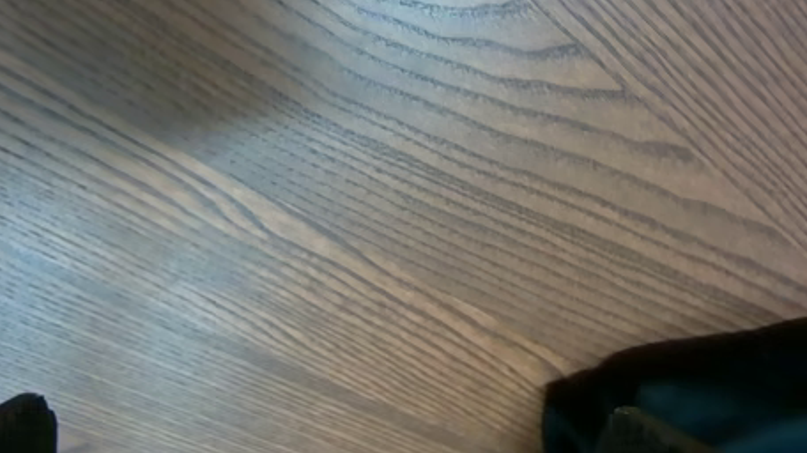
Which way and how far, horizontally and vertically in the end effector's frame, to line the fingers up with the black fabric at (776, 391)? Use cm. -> Right: 24.2 centimeters / down: 14.7 centimeters.
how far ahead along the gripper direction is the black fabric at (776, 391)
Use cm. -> 16.9 centimeters.
